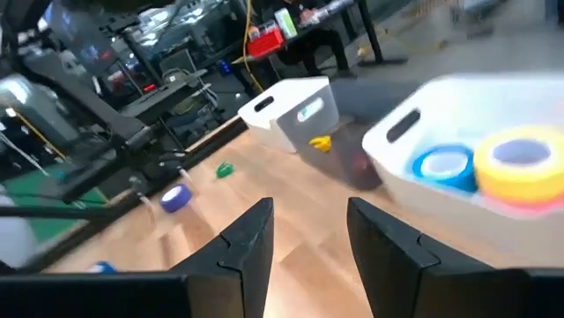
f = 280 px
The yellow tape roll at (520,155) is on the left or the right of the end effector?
right
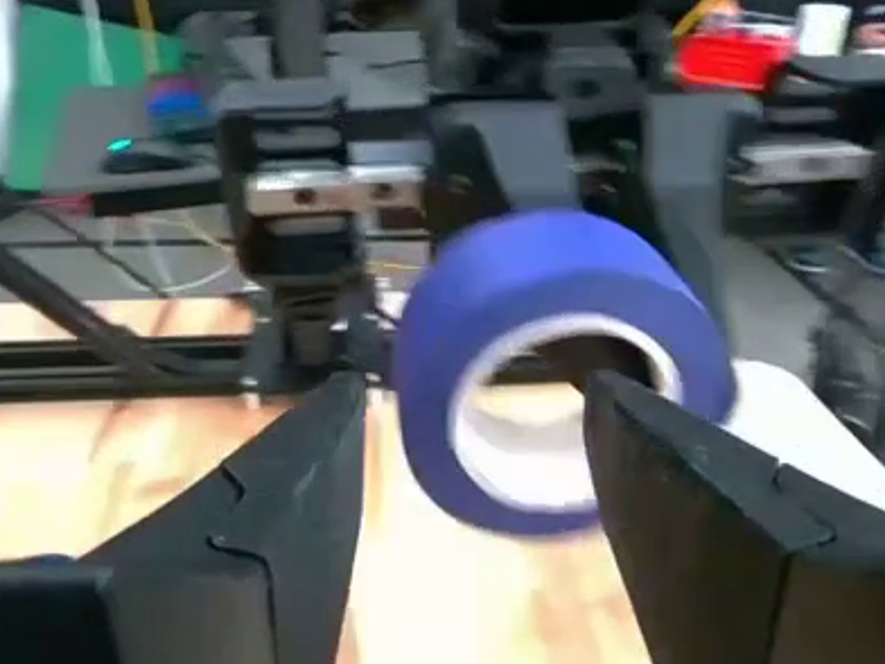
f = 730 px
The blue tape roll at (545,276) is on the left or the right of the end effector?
right
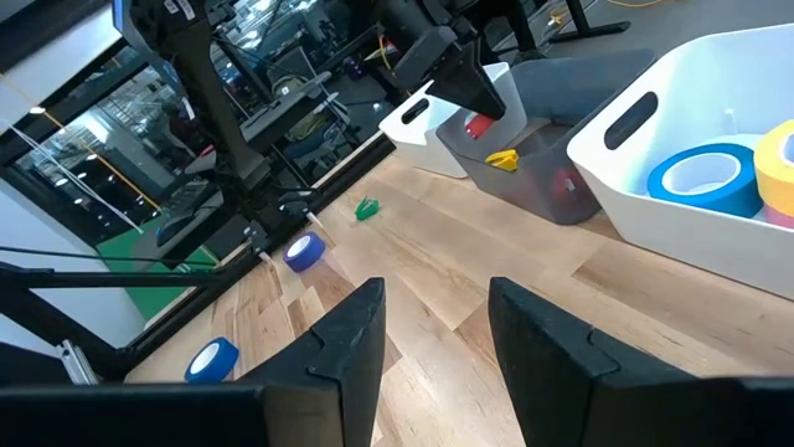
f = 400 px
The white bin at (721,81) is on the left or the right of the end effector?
right
